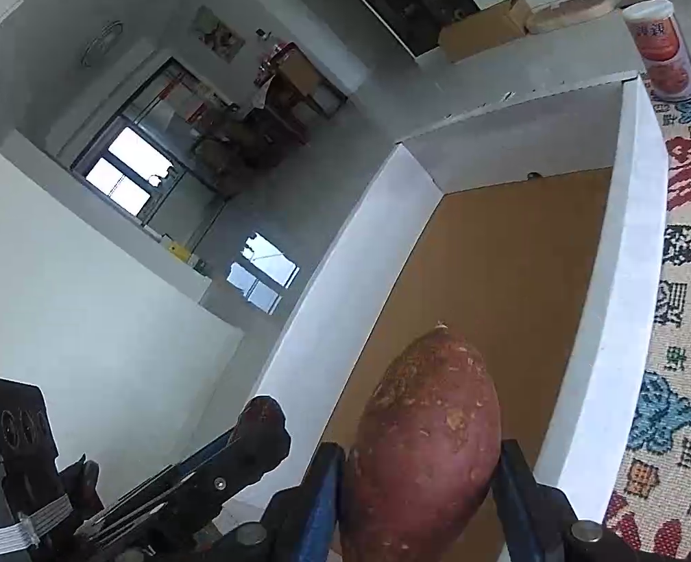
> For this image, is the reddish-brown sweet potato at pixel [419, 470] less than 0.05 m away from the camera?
No.
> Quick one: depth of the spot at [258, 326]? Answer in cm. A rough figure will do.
It's 233 cm away.
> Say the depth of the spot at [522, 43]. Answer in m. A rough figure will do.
2.20 m from the camera.
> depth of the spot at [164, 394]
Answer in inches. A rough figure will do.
Somewhere near 82 in.
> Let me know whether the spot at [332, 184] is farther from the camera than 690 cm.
No.
